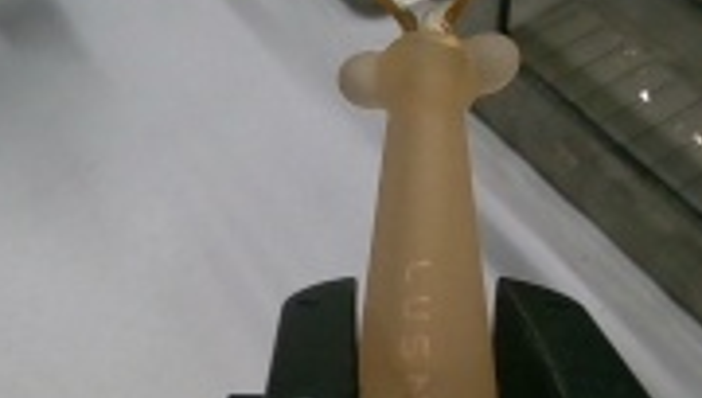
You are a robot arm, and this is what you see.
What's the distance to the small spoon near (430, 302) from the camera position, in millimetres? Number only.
85
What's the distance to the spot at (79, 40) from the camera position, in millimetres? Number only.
292
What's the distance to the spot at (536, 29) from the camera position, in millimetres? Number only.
211
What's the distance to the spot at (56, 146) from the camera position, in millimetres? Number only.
260
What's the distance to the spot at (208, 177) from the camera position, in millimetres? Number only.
247
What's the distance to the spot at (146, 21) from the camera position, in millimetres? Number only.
294
